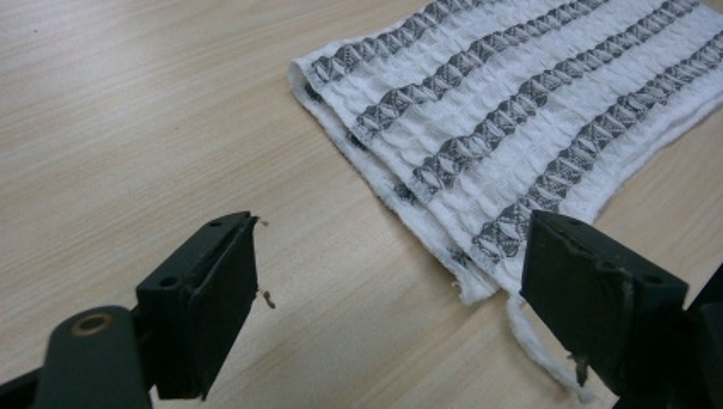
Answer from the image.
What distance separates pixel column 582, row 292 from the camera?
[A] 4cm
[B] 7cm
[B]
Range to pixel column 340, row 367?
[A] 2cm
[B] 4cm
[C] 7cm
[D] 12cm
[D]
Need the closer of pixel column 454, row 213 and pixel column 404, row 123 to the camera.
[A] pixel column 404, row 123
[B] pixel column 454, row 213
[B]
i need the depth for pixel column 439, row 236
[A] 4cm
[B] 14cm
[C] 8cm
[B]
